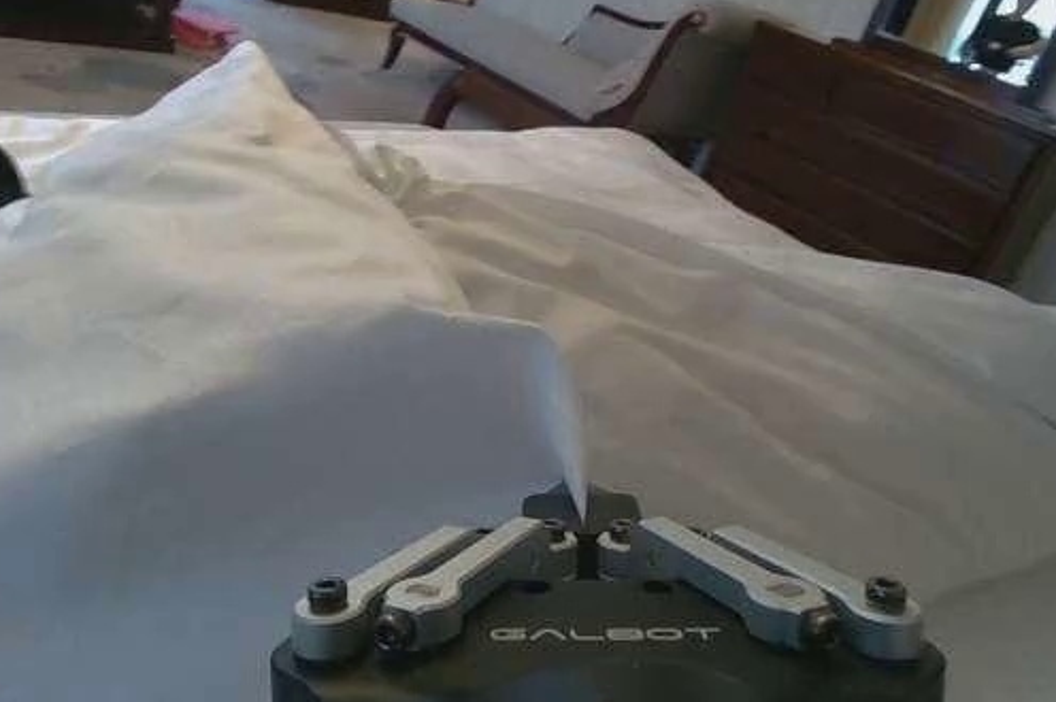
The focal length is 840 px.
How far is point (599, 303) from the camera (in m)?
0.67
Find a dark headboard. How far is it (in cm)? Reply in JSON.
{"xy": [878, 162], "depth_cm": 290.1}
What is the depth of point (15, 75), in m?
2.84
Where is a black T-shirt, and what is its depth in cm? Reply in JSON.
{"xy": [997, 35], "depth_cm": 297.8}
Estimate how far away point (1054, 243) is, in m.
2.96
